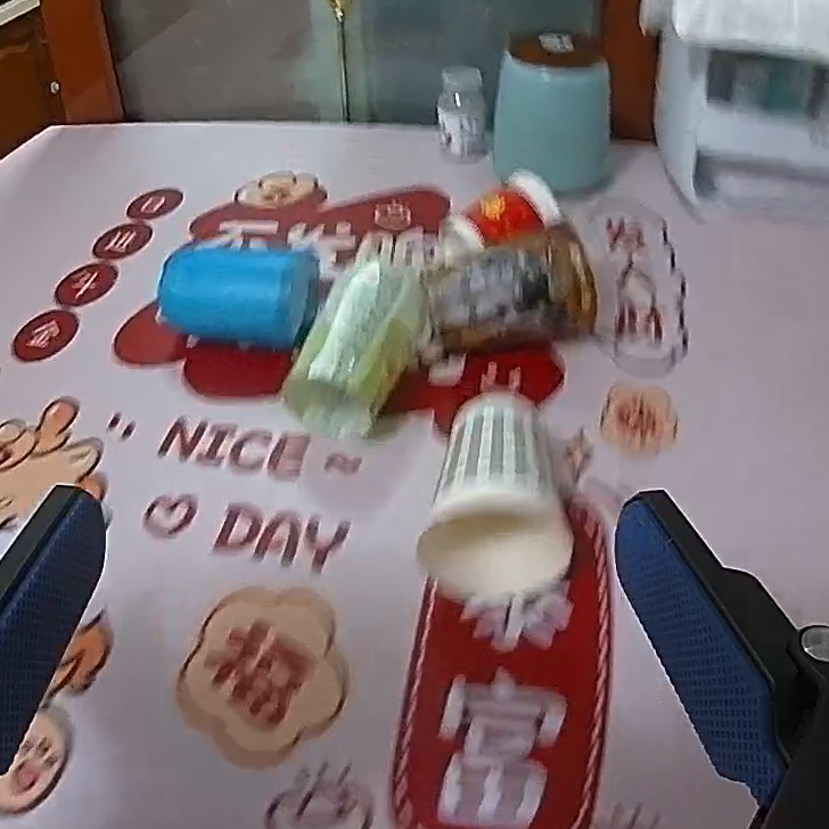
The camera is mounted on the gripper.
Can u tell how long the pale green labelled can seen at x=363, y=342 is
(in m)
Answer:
0.116 m
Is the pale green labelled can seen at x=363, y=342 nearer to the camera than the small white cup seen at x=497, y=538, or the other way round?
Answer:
The small white cup
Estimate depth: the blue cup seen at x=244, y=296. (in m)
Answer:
0.457 m
